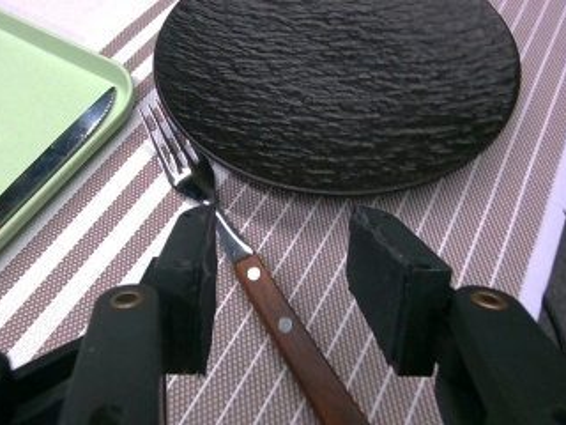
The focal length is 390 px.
From where the picture was taken, the spot at pixel <345, 64> is about 24.2 centimeters away.
The distance of the spot at pixel <457, 22> from the black plate located at <336, 87> is about 8.9 centimeters.
Between the black plate located at <336, 87> and the spot at pixel <414, 248>, the one lying at greater depth is the black plate located at <336, 87>.
Of the spot at pixel <457, 22> and the spot at pixel <359, 378>, the camera is farther from the spot at pixel <457, 22>.
In the depth comparison of the spot at pixel <335, 59> and the spot at pixel <428, 239>, the closer one is the spot at pixel <428, 239>.
From the viewpoint of this photo, the spot at pixel <338, 123> is 21.7 centimeters away.
The Euclidean distance from the spot at pixel <335, 59> to the spot at pixel <359, 378> measures 18.4 centimeters.
